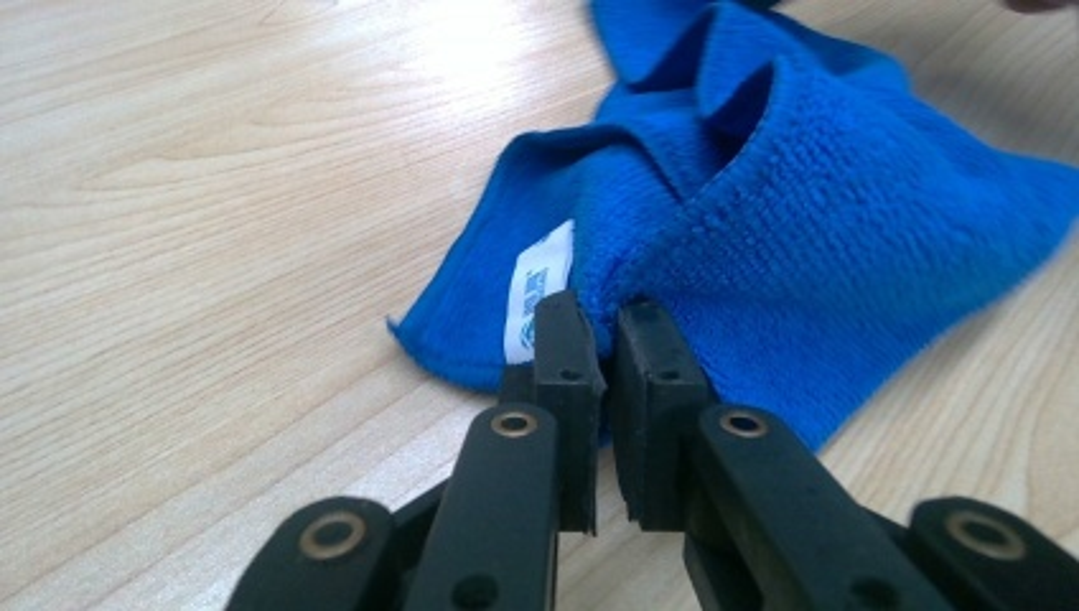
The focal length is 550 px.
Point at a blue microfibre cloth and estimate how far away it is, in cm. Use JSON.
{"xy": [785, 202], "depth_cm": 11.4}
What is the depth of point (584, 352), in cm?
8.5
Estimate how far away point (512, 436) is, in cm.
7.0
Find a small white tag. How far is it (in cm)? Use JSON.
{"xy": [545, 260], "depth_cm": 13.0}
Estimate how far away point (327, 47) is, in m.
0.206
